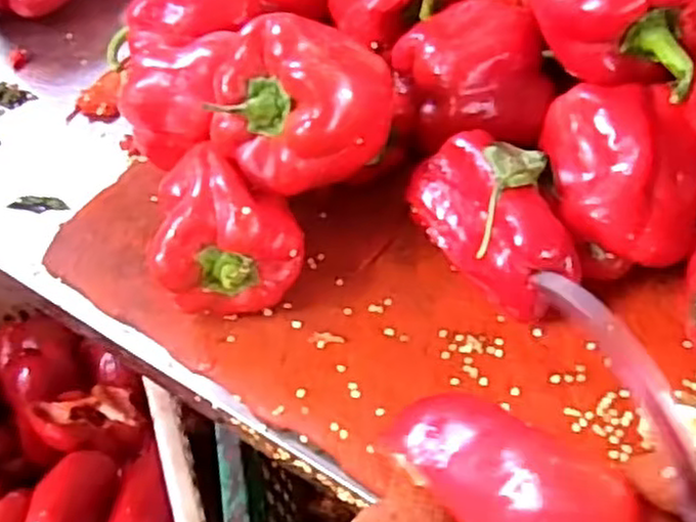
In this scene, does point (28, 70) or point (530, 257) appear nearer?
point (530, 257)

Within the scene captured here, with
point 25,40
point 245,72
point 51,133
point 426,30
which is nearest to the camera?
point 245,72

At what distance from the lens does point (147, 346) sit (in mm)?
427

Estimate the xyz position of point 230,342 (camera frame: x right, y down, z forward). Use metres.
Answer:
(-0.066, 0.045, 0.421)

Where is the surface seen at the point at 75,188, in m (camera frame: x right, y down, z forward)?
(-0.191, -0.052, 0.511)

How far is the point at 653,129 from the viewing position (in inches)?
15.73

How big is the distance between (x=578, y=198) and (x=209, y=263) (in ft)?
0.677

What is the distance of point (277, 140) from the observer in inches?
15.26

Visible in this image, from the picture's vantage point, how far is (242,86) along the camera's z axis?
0.390 meters

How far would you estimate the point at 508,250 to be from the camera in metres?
0.392

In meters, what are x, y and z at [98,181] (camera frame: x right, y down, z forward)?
(-0.176, -0.057, 0.517)

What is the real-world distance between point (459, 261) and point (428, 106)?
4.62 inches

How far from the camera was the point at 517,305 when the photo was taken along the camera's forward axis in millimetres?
392

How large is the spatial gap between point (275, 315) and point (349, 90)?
13.8 cm

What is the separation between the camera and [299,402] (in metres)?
0.402

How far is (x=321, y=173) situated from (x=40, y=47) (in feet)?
1.076

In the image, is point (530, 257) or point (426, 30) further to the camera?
point (426, 30)

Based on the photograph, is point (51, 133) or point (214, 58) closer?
point (214, 58)

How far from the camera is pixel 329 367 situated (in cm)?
41.0

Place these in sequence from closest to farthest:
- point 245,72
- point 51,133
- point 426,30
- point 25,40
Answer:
point 245,72, point 426,30, point 51,133, point 25,40

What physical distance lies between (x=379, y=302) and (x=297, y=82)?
5.55 inches

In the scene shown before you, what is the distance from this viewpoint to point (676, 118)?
390mm

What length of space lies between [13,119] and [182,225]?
0.239m
